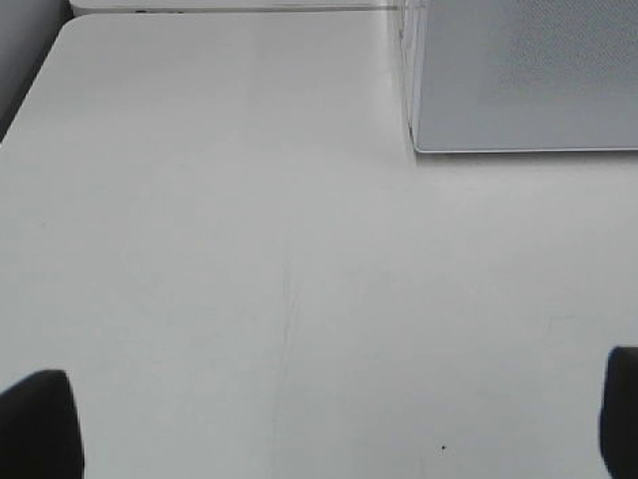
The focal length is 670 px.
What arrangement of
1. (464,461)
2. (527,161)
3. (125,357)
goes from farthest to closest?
1. (527,161)
2. (125,357)
3. (464,461)

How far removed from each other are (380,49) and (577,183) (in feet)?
0.817

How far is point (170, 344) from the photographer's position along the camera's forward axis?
1.438 feet

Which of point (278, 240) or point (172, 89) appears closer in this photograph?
point (278, 240)

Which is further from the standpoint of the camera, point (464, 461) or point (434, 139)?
point (434, 139)

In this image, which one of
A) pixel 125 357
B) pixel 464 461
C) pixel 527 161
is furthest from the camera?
pixel 527 161

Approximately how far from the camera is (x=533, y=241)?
0.481 metres

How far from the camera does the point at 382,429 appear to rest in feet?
1.277

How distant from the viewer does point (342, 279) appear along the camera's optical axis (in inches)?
18.41

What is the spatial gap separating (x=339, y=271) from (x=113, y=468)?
190 mm

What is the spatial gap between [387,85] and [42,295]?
347 millimetres

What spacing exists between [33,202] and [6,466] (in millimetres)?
479

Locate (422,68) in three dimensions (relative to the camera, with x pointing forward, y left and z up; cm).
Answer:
(47.7, -7.4, 12.2)

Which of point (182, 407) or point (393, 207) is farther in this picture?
point (393, 207)

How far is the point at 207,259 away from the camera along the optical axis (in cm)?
48.8

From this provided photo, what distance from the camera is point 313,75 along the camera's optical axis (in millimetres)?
640

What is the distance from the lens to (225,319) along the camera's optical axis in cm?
45.0

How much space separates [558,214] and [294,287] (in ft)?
0.676

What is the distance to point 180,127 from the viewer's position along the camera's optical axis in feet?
1.958

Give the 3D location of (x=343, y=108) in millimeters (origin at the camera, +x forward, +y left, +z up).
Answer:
(603, -22, 118)

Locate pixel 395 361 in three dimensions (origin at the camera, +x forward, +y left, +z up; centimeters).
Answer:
(42.0, -4.8, -7.7)

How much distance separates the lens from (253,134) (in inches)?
23.05

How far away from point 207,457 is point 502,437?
6.63 inches
